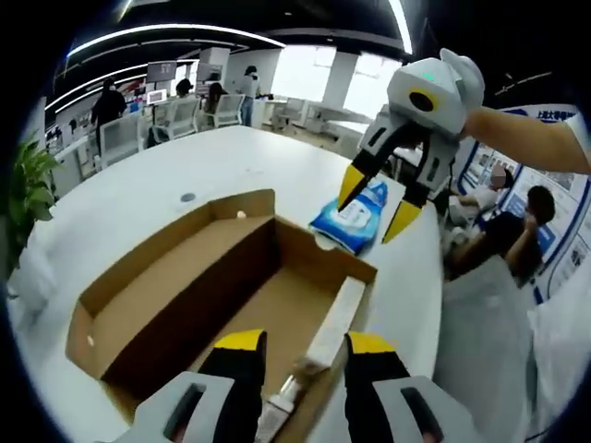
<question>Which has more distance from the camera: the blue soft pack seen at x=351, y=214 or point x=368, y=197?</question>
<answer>Point x=368, y=197</answer>
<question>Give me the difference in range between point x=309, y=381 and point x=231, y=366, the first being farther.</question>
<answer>0.120 m</answer>
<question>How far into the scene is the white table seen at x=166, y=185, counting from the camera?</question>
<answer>0.418 m</answer>
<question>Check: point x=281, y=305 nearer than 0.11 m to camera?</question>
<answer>No</answer>
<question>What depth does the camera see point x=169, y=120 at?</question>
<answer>1.504 m</answer>
